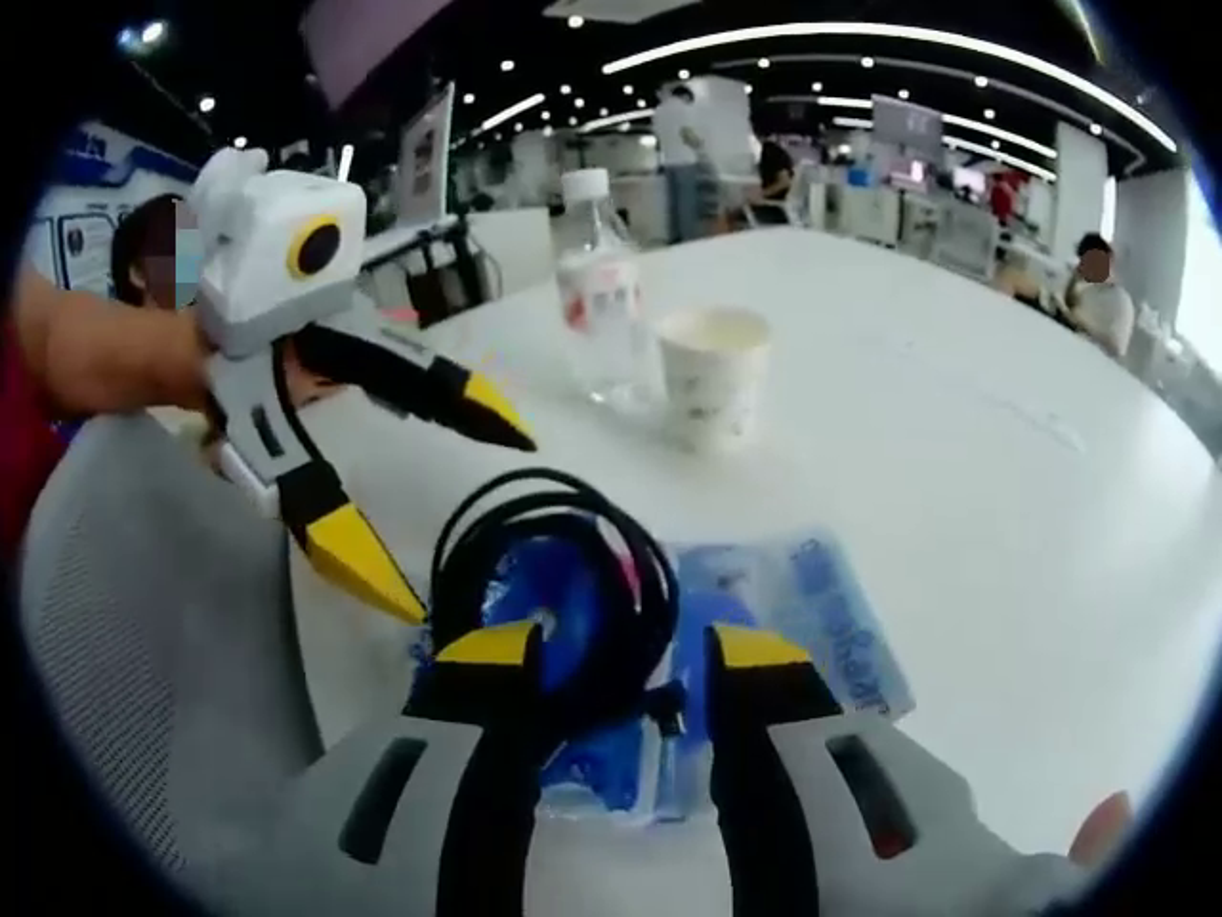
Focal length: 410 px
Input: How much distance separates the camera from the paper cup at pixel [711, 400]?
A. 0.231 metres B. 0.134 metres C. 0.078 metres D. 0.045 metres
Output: A
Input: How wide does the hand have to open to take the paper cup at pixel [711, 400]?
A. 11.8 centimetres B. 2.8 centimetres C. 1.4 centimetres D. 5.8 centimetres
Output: D
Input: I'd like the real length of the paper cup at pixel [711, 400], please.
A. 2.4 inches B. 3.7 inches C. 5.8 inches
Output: B
